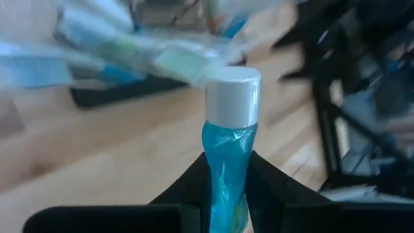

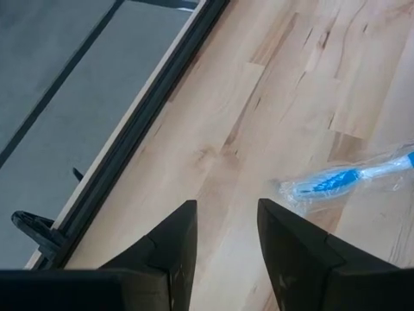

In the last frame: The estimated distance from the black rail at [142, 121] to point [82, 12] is 215.7 cm.
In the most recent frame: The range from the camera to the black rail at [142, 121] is 33.5 cm.
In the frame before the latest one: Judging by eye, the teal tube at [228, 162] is 8.6 cm from the camera.
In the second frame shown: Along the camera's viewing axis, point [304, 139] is 28.7 cm out.
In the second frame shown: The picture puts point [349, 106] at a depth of 29.0 cm.
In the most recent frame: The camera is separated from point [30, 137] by 166.2 cm.
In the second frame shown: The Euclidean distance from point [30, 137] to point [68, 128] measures 27.4 cm.
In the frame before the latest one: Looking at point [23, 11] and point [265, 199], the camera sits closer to point [265, 199].
